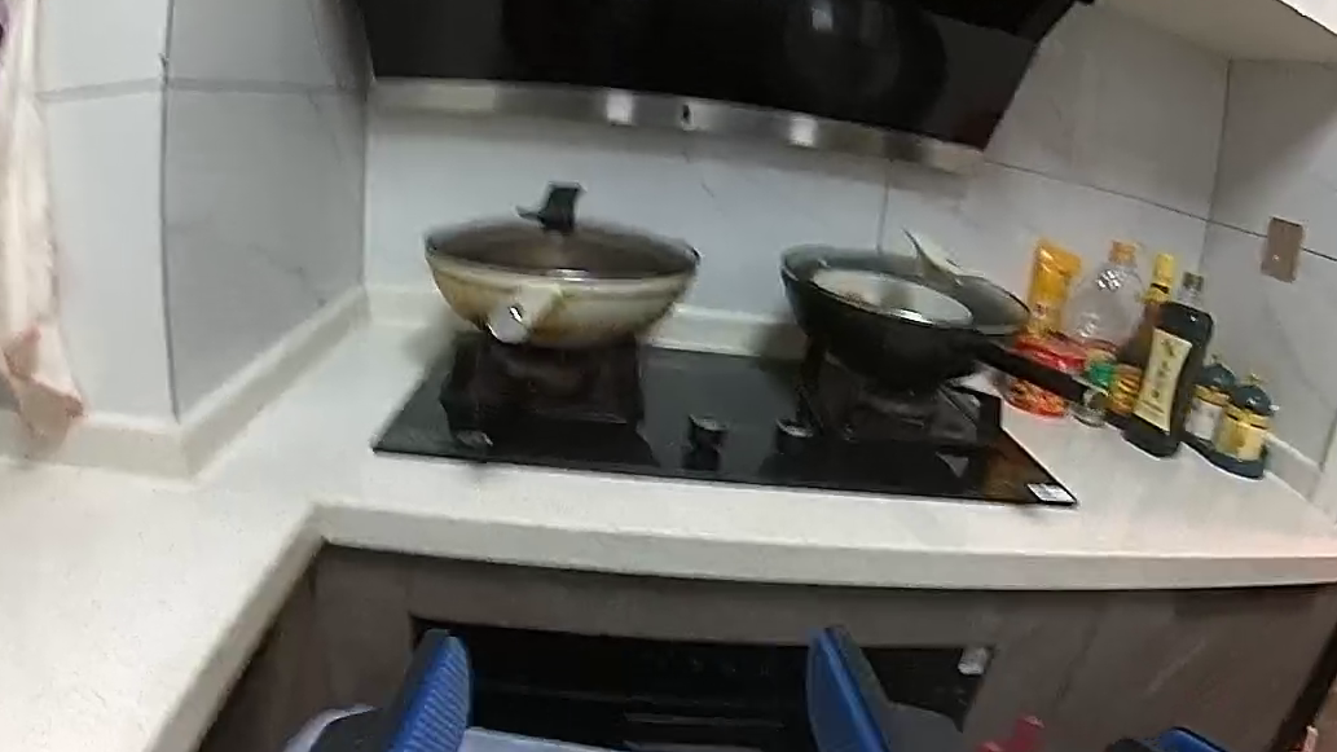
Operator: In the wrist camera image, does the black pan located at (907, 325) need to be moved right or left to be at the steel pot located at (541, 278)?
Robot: left
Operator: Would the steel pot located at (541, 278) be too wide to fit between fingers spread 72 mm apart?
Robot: yes
